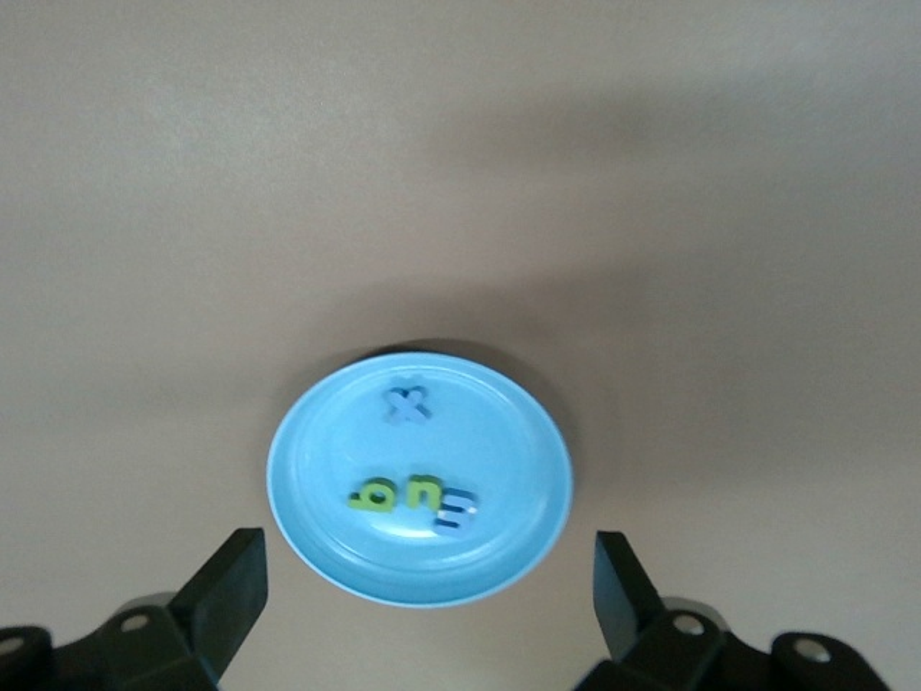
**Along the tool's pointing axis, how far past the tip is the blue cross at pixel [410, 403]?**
roughly 20.0 centimetres

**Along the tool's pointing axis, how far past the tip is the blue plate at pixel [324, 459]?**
roughly 21.5 centimetres

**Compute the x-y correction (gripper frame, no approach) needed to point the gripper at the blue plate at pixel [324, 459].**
left by 8.6 centimetres / down by 3.1 centimetres

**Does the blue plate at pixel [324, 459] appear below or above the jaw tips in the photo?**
above

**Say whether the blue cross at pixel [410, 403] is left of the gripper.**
yes

